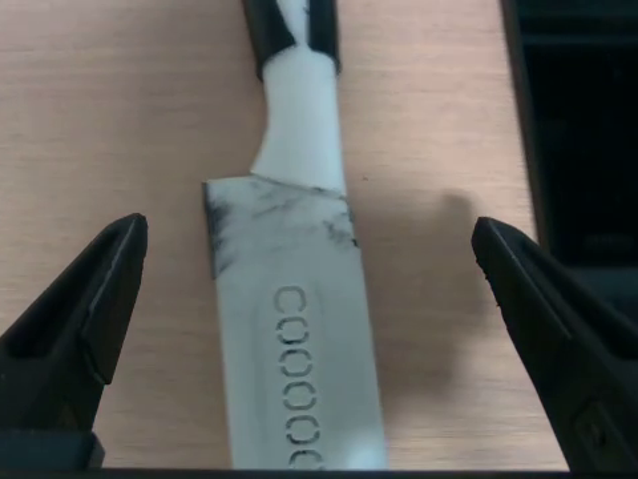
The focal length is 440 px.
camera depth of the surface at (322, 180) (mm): 129
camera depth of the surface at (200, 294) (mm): 136
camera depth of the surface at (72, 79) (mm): 142
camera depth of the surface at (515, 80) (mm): 153
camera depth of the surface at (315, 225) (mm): 123
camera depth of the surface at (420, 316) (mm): 140
